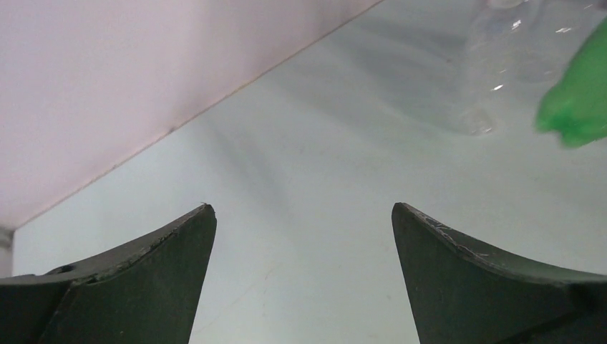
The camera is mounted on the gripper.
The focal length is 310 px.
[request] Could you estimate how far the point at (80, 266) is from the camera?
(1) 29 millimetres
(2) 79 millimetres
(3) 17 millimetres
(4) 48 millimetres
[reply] (2) 79 millimetres
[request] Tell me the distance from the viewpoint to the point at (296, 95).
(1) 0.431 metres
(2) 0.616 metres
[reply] (2) 0.616 metres
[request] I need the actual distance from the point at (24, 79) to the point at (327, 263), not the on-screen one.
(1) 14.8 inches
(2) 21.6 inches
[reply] (2) 21.6 inches
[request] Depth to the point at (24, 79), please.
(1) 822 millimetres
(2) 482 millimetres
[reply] (2) 482 millimetres
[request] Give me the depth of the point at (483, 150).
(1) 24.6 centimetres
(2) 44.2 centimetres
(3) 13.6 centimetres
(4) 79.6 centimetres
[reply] (2) 44.2 centimetres
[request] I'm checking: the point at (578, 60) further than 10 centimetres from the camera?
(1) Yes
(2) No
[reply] (1) Yes
